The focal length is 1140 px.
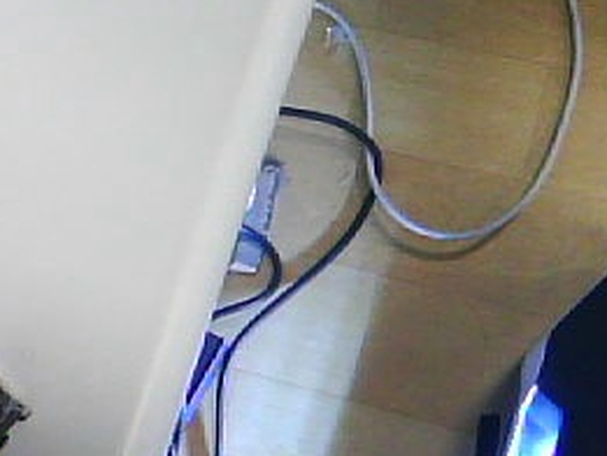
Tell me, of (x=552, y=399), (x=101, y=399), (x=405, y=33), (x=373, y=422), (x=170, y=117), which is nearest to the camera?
(x=101, y=399)

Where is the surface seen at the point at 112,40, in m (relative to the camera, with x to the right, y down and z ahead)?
(-0.055, -0.055, 0.330)

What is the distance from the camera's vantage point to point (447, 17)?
115.8 cm

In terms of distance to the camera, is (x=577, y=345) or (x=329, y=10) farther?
(x=329, y=10)

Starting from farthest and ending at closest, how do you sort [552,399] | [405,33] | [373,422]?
1. [405,33]
2. [373,422]
3. [552,399]

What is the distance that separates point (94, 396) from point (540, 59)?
912mm

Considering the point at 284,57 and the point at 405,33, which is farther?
the point at 405,33

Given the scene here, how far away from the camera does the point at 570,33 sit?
115.3 cm

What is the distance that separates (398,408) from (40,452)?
77.9 centimetres

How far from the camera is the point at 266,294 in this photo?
108.0 cm

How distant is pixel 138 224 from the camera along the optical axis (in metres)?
0.31

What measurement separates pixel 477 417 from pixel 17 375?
0.80 metres

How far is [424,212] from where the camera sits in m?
1.10

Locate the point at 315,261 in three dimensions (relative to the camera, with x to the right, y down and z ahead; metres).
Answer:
(0.011, 0.032, 1.087)

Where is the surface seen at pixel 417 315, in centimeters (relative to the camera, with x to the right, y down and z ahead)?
(10.5, 8.1, 107.6)

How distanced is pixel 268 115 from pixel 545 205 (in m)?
0.81

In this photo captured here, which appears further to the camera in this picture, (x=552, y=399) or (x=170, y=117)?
(x=552, y=399)

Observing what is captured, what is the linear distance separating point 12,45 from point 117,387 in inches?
4.20

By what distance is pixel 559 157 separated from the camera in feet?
3.67

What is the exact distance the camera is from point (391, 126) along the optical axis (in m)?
1.13

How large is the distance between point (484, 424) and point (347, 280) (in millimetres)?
179

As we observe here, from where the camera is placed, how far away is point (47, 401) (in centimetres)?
29.9

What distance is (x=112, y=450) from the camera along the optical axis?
0.29 meters
